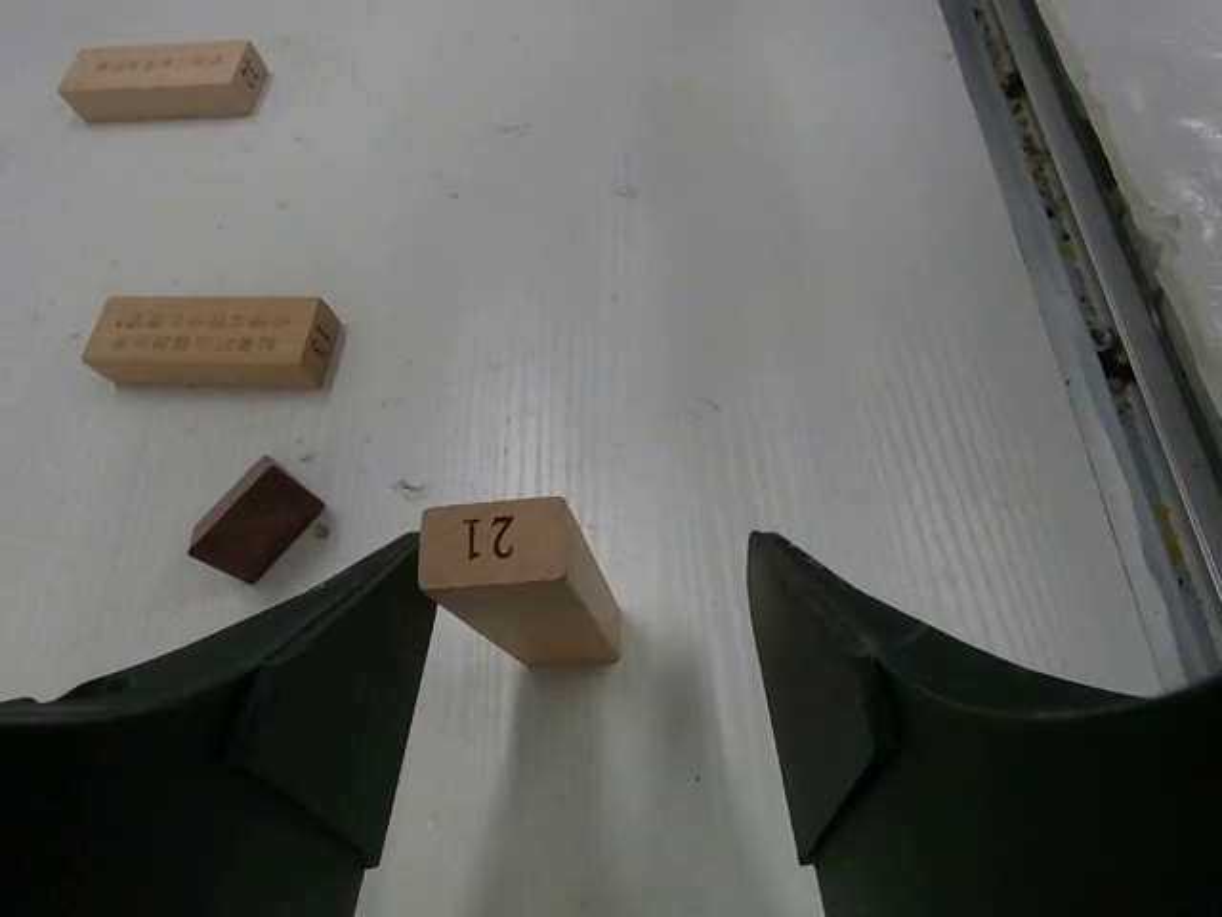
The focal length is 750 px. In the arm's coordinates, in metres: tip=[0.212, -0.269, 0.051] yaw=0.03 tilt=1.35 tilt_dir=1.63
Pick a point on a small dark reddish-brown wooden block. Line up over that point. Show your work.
Small dark reddish-brown wooden block: at (256, 518)
Going straight down, the gripper lands at: (587, 550)
Offset right in the picture ≈ -0.094 m
Offset up in the picture ≈ 0.024 m
Picture right, in the arm's axes = (cos(yaw), sin(yaw)) = (cos(0.03), sin(0.03)) = (1.000, 0.030)
Picture up, in the arm's axes = (-sin(yaw), cos(yaw)) = (-0.030, 1.000)
Move = offset right × picture right + offset up × picture up = -0.094 × (1.000, 0.030) + 0.024 × (-0.030, 1.000) = (-0.095, 0.021) m
Goal = tip + move = (0.212, -0.269) + (-0.095, 0.021) = (0.117, -0.248) m
Distance to move = √((-0.095)² + 0.021²) = 0.097 m
Lined up before the move (within 0.02 m)? 0.097 ≥ 0.02, so no
